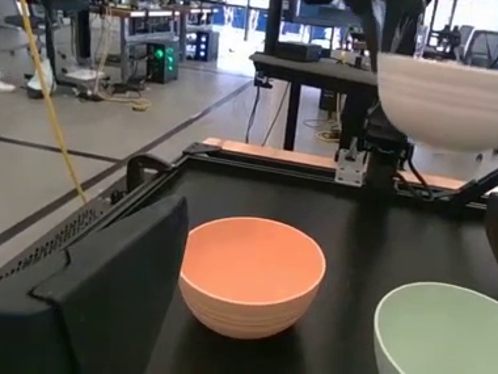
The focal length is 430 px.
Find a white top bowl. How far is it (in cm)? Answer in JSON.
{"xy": [461, 106], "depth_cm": 31.5}
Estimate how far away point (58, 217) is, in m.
2.037
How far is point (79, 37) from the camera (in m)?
3.934
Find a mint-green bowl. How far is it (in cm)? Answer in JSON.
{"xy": [447, 332], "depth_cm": 40.2}
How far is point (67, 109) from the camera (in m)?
3.503
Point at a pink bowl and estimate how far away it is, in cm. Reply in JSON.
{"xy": [254, 263], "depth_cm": 47.9}
